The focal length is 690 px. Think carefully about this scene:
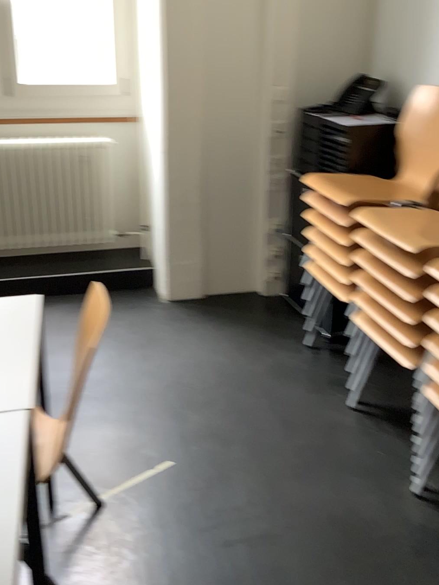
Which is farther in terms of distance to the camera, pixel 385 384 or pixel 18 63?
pixel 18 63

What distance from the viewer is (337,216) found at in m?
2.58

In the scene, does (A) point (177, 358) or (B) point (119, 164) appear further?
(B) point (119, 164)

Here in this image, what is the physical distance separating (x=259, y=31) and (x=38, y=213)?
1557 mm

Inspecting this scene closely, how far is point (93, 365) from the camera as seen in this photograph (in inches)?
122

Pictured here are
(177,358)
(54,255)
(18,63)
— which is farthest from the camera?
(54,255)

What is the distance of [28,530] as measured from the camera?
169 centimetres

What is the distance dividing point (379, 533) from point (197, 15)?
2.38 m

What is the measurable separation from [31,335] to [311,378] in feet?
5.12

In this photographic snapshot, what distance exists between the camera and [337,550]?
213cm

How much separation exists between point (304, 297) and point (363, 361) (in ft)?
1.69

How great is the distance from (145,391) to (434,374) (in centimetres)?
128

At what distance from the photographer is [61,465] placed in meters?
2.41

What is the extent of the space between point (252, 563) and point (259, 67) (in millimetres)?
2274

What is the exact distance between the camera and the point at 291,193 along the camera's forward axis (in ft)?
11.3

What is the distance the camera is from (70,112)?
377 cm

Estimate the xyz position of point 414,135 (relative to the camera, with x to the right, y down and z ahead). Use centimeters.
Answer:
(82, -66, 284)

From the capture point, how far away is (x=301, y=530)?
2.20m

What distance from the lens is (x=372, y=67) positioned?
348 cm

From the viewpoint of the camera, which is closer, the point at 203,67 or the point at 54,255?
the point at 203,67

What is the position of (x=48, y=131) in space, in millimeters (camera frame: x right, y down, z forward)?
(-935, -877, 3746)

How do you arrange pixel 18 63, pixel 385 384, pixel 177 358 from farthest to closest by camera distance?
pixel 18 63 → pixel 177 358 → pixel 385 384

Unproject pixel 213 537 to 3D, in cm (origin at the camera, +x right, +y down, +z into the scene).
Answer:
(-2, 75, 218)
